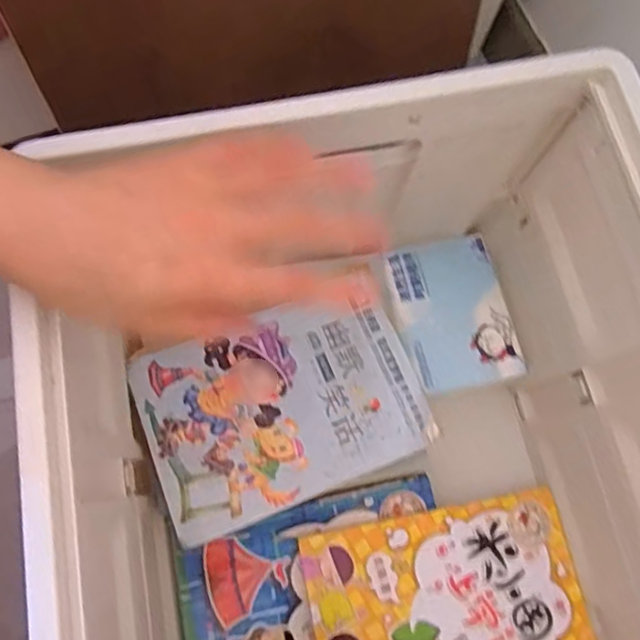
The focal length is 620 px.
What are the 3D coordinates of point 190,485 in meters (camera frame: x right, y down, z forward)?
(-0.094, 0.119, 0.455)

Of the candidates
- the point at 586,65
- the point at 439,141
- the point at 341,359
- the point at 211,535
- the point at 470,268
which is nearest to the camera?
the point at 586,65

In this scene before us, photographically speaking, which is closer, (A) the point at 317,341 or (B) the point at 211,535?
(B) the point at 211,535

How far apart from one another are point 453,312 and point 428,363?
49 mm

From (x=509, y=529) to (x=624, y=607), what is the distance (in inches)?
3.63

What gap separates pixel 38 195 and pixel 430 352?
35.2 cm

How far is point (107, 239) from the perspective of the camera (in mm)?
262

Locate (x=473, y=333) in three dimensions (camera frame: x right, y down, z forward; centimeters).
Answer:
(12.7, 1.0, 53.1)

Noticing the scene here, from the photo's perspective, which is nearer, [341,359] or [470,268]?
[341,359]

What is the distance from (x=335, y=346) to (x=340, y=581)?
180 millimetres

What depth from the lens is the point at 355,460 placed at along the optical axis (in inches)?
18.43

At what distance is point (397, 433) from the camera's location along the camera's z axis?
471 mm

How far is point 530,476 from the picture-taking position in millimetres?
551

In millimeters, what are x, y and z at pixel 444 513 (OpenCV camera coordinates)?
(98, 154, 517)

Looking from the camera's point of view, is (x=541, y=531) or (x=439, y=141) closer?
(x=439, y=141)

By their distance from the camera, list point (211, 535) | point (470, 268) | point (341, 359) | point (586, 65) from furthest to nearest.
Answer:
point (470, 268), point (341, 359), point (211, 535), point (586, 65)

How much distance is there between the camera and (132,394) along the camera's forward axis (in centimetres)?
47.2

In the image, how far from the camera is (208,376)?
48.2 cm

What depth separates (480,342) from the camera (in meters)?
0.530

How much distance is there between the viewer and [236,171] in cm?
29.1

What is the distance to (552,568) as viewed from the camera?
52.1cm

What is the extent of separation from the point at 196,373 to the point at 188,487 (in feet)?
0.276

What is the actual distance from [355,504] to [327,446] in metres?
0.080
